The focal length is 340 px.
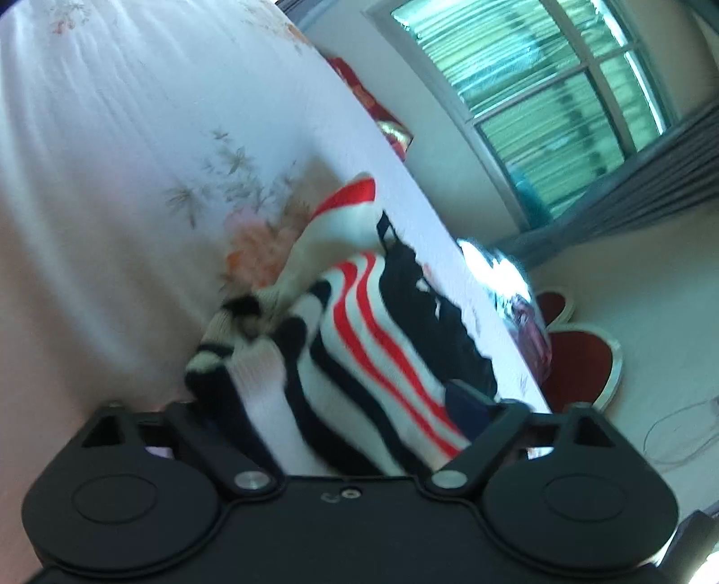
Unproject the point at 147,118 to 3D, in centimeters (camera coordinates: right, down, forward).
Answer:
(-11.5, -10.4, 14.1)

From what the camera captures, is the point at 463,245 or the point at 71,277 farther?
the point at 463,245

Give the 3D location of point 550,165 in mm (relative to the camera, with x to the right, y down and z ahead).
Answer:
(1293, -906, 1757)

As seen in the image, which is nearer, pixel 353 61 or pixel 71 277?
pixel 71 277

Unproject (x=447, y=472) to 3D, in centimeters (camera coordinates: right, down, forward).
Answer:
(2.0, 3.5, 6.2)

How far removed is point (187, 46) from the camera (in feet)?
0.600

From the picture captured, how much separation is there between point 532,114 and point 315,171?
2020 mm

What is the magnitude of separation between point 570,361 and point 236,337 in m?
1.765

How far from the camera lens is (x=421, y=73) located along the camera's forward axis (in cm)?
146.3

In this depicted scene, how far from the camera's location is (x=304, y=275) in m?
0.193

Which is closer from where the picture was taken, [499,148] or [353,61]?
[353,61]

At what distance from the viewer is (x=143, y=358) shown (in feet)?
0.353

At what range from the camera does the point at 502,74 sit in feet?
4.811

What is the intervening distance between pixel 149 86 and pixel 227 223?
0.111 meters

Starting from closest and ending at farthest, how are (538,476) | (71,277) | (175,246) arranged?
(538,476) → (71,277) → (175,246)

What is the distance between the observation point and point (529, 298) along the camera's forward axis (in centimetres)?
120.6

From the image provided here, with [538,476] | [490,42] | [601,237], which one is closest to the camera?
[538,476]

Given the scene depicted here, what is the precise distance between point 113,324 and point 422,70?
75.25 inches

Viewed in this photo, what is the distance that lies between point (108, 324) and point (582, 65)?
2.245 meters

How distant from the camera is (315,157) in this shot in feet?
0.915

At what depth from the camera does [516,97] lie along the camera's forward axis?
1482mm

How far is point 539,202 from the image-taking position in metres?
1.941

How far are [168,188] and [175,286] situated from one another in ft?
0.178
